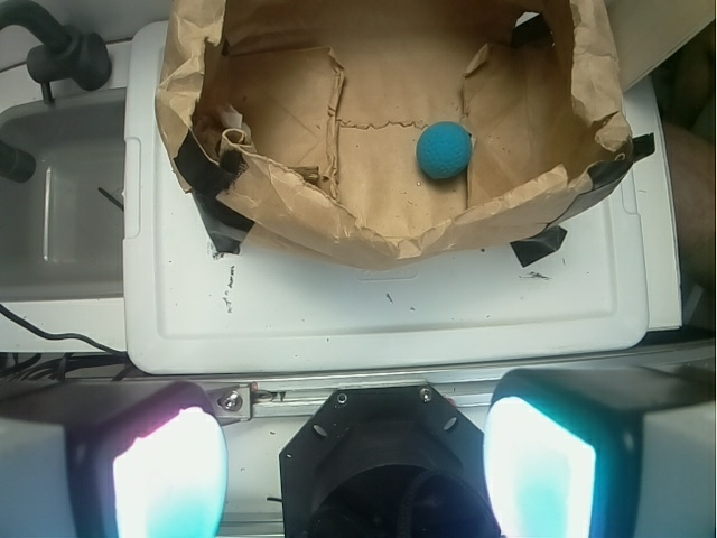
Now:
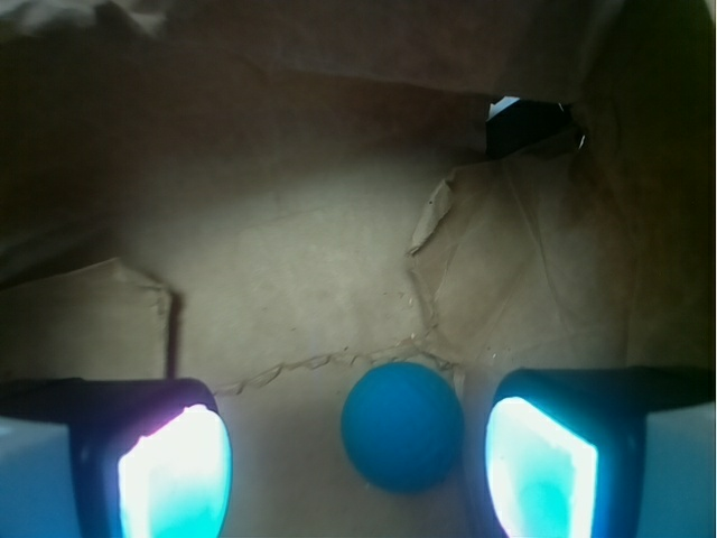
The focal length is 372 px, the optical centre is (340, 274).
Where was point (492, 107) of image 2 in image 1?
[517, 20]
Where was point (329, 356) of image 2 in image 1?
[413, 122]
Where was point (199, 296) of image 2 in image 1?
[355, 81]
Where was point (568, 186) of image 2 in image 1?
[544, 64]
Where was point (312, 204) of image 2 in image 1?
[419, 50]
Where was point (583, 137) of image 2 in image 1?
[554, 40]
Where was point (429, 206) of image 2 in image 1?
[477, 54]
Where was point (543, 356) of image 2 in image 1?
[515, 146]
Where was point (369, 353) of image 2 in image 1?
[431, 125]
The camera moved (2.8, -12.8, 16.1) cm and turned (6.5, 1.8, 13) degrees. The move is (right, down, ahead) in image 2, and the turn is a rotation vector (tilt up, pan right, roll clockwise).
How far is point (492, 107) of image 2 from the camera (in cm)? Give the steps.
Same point in image 1: (517, 20)
Lens distortion: too large to triangulate
Estimated depth ≈ 13.8 cm
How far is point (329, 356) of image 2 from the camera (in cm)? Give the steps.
Same point in image 1: (413, 122)
Lens distortion: small
Without the rotation = (413, 122) rotated by (-6.5, -1.8, -13) degrees = (369, 159)
Shift in y = 159 − 356 = -197 px
Pixels from centre = 159 − 274 = -115 px
Depth = (focal length × move down − pixels from centre × move ahead) / shift = (372 × (-12.8) − (-115) × 16.1) / (-197) = (-4761.6 − (-1851.5)) / (-197) = -2910.1 / (-197) = 14.8 cm
